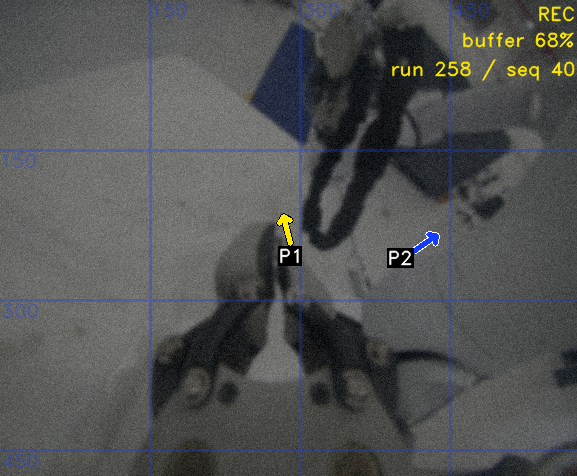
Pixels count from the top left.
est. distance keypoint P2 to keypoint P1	3.90 m
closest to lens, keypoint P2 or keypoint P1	Keypoint P1
